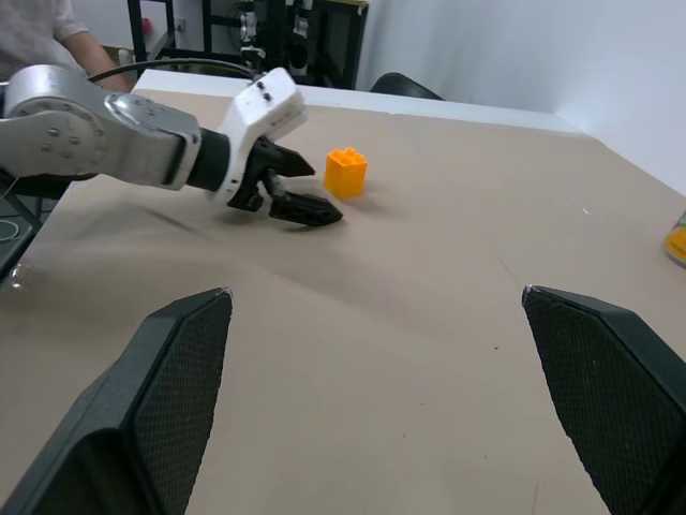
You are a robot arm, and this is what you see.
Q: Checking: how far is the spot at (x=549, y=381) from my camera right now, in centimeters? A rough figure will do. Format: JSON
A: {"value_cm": 9}
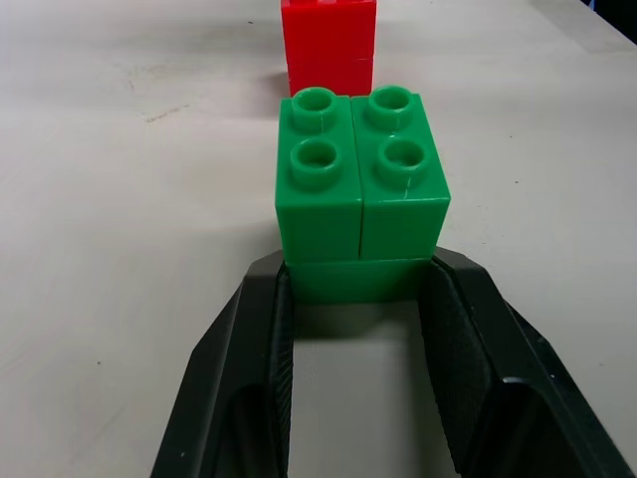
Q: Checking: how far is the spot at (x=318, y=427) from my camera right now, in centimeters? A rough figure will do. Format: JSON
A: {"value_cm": 8}
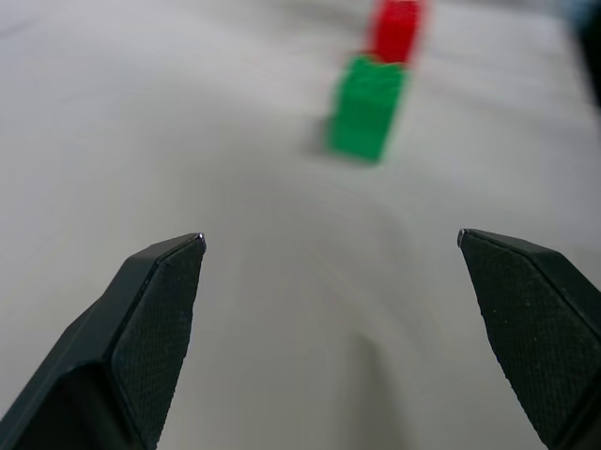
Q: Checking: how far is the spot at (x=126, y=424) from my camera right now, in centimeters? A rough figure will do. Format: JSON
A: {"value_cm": 6}
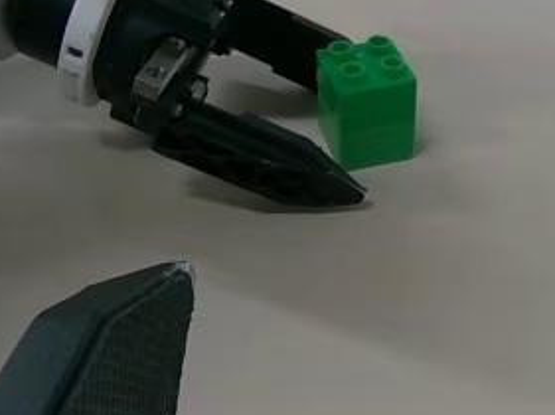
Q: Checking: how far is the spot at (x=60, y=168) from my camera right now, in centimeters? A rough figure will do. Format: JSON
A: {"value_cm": 31}
